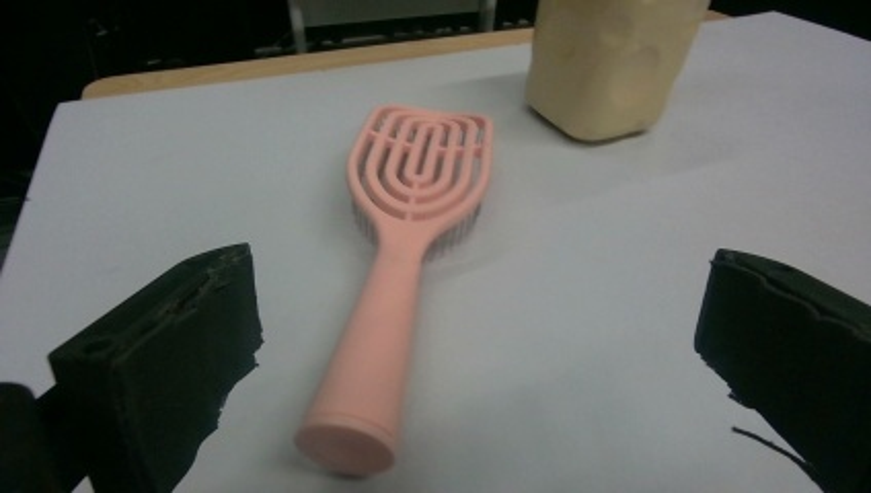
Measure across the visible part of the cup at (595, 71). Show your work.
Real span ≈ 10.0 cm
Endpoints: (528, 71), (680, 71)
Span in pixels = 680 - 528 = 152 px
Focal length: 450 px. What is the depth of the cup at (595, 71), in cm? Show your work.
Distance from the camera = focal length · real span / span in pixels = 450 · 10.0 / 152 = 29.6 cm
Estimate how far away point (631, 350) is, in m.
0.191
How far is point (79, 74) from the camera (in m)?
1.145
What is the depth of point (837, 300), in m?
0.066
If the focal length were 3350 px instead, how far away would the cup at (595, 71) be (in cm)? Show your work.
Distance from the camera = focal length · real span / span in pixels = 3350 · 10.0 / 152 = 220.4 cm
